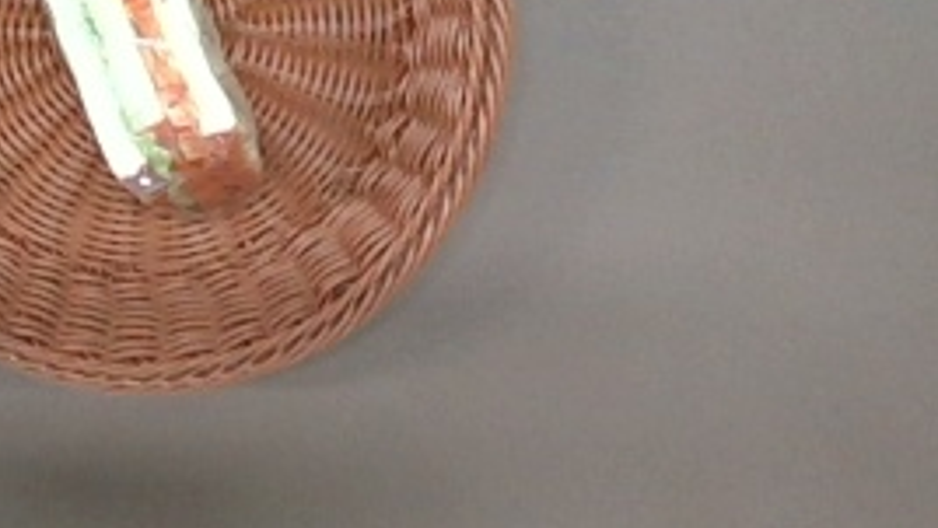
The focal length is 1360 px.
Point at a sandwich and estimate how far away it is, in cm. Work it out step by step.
Location: (166, 110)
Edges: (66, 59), (202, 3)
Size in the image = √((202 - 66)² + (59 - 3)²) = 147 px
Physical size ≈ 5.3 cm
Distance from the camera = focal length · physical size / size in the image = 1360 · 5.3 / 147 = 49.0 cm
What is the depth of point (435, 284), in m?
0.614
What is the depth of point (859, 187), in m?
0.602
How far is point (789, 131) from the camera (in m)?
0.594
